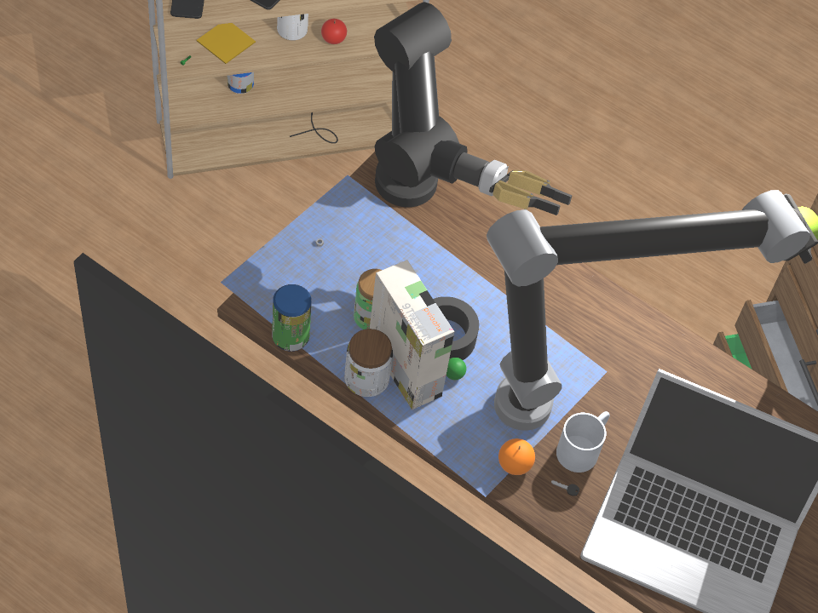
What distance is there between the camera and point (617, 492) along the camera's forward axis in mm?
2844

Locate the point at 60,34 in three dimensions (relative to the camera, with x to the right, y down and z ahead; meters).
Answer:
(-0.936, -0.730, 4.509)

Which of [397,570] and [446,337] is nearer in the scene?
[397,570]

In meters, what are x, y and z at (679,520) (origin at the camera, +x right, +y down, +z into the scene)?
(0.454, 0.360, 2.823)

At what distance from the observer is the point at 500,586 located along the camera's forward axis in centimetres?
229.7

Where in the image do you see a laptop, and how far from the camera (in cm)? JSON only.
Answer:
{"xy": [705, 500], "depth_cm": 285.0}

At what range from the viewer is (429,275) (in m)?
3.07

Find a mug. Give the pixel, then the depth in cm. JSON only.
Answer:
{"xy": [582, 441], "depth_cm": 290.1}

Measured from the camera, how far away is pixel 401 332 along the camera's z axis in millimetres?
2801

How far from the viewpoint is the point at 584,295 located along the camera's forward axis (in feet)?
10.08

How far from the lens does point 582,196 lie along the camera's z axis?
171.43 inches

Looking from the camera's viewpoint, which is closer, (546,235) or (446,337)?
(546,235)

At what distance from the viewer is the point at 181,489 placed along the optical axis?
2.83m

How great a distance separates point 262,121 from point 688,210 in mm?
1130

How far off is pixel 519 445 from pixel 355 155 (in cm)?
170.6

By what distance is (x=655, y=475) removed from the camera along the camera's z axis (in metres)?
2.87

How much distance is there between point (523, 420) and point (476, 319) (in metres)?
0.21

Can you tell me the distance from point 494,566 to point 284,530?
506mm

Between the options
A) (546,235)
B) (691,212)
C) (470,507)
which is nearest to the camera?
(546,235)
